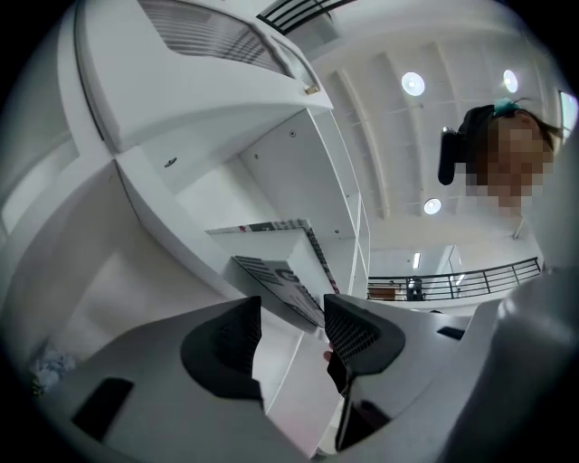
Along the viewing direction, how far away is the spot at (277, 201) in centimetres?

About 44.3 centimetres.

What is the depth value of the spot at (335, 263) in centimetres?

About 39.5 centimetres.

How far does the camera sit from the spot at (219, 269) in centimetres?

About 9.4 centimetres.

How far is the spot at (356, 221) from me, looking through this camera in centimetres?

About 48.0 centimetres.

